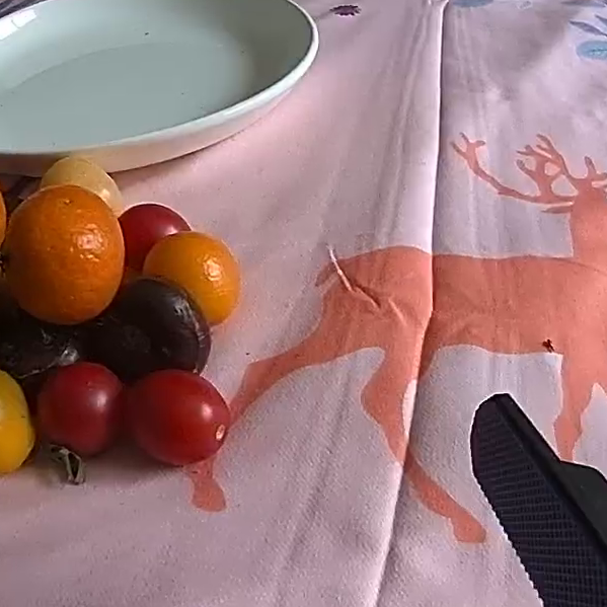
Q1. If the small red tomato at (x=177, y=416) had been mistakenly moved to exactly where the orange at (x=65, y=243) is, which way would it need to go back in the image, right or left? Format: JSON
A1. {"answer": "right"}

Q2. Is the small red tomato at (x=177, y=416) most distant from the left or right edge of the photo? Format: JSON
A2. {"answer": "right"}

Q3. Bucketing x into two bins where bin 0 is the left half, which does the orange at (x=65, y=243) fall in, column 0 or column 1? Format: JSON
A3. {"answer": "column 0"}

